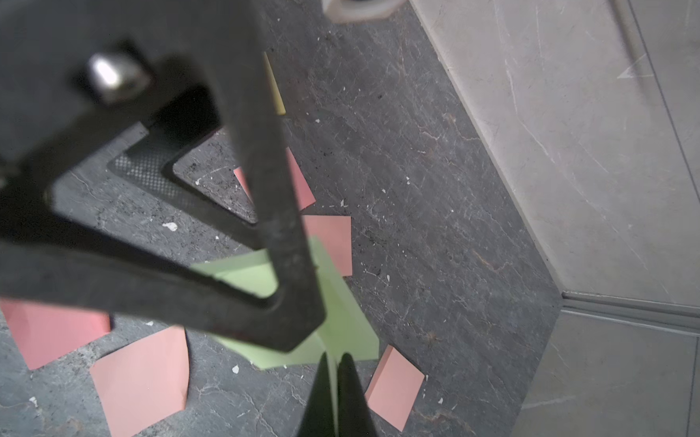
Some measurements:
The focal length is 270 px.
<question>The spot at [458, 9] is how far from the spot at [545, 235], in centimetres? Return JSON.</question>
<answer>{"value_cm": 47.5}</answer>
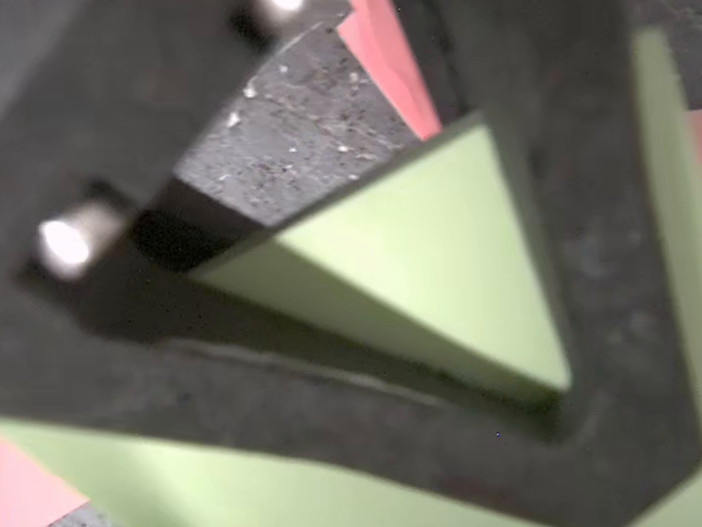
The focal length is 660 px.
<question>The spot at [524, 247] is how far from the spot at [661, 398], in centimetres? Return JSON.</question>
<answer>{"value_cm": 1.9}</answer>
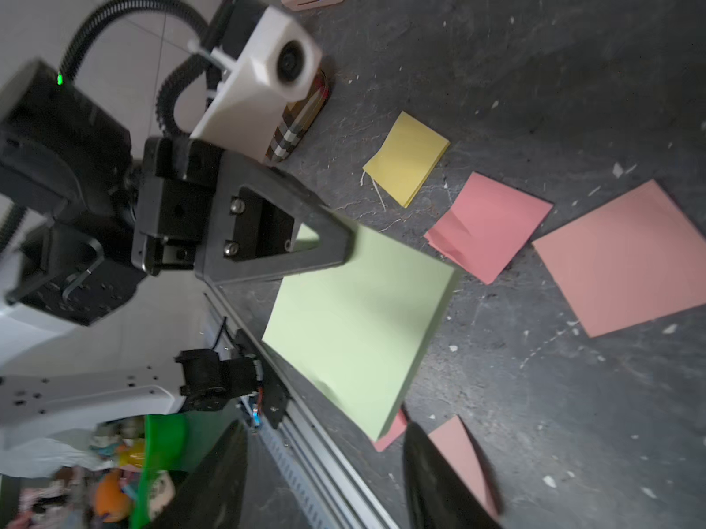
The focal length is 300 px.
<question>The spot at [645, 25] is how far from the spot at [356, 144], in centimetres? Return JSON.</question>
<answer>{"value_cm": 27.2}</answer>
